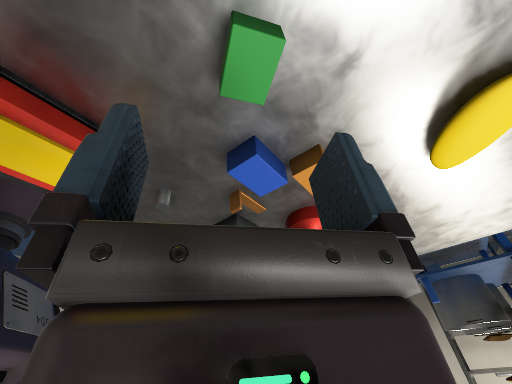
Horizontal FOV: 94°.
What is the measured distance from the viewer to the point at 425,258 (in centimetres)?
211.7

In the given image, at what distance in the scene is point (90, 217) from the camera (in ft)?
0.24

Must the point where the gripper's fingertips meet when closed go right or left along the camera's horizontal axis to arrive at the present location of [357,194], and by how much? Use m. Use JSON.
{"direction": "right", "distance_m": 0.053}

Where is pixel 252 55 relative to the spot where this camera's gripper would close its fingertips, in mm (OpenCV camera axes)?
(6, -116, 116)

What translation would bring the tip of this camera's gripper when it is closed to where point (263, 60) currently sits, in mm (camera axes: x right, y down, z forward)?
(17, -114, 121)

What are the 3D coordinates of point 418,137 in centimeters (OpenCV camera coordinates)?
(27.8, -9.3, 40.9)

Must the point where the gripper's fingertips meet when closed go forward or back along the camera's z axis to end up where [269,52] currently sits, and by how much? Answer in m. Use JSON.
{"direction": "forward", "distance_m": 0.115}

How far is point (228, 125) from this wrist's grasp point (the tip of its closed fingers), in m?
0.24

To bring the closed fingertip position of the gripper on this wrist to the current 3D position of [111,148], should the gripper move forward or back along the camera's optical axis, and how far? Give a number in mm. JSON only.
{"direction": "back", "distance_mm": 43}

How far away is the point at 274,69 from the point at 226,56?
0.172 feet

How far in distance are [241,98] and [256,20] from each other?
7.7 cm

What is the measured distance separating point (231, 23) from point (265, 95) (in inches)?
3.10

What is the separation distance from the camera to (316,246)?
2.78 inches

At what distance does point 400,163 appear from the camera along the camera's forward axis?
45.9 cm

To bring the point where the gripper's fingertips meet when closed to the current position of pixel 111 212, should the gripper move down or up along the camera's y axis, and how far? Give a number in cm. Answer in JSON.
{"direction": "down", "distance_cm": 3.0}

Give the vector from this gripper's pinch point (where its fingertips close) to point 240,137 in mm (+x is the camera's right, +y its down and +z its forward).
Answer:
(-15, -63, 249)

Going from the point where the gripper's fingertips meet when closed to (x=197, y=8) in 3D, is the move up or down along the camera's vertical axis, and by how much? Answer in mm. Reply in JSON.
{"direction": "up", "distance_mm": 163}

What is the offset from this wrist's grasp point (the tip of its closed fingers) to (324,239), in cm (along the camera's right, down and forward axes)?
(3.0, 3.8, -5.6)

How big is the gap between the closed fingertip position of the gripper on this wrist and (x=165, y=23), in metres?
0.21

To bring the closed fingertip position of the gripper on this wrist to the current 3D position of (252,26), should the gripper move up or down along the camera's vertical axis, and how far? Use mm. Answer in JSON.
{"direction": "up", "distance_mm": 137}
